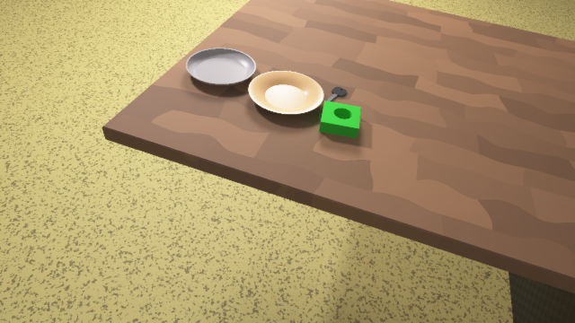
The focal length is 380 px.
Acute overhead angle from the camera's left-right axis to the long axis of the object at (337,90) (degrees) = 54
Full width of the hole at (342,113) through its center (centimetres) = 3.2
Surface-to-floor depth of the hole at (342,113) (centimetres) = 1.3
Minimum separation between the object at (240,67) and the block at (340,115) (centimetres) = 15.5
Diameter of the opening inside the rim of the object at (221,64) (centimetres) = 13.2
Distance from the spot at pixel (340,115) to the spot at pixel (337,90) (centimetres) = 9.0
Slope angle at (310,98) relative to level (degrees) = 25
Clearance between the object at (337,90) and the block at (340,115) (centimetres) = 2.6
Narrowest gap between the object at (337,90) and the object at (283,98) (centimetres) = 1.5
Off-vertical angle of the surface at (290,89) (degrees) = 88
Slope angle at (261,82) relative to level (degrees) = 22
